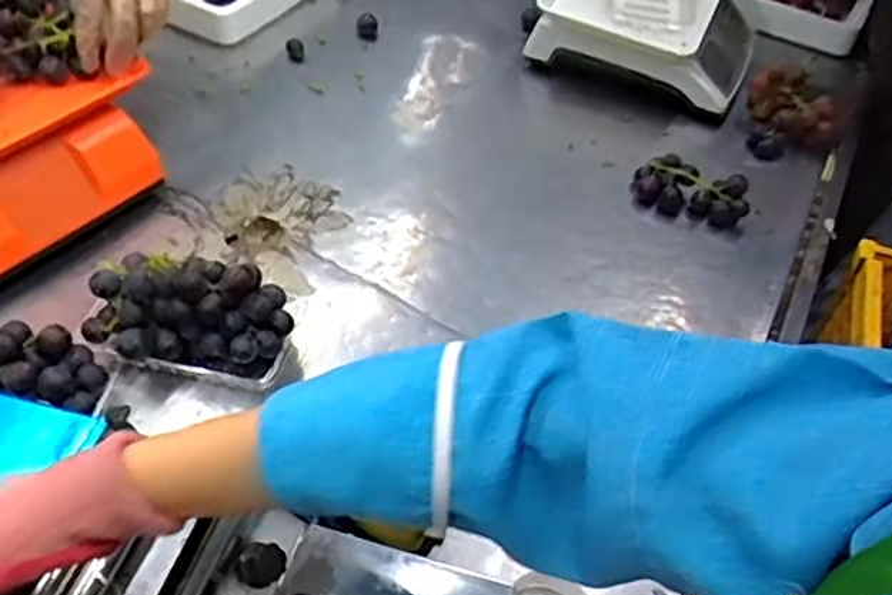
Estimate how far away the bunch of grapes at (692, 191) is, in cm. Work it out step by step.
Endpoints: (633, 174), (749, 210)
Actual size ~ 13.6 cm
Size in the image = sqrt((749 - 633)**2 + (210 - 174)**2) = 121 px
Focal length ~ 820 px
Depth = focal length * actual size / size in the image = 820 * 13.6 / 121 = 92.2 cm
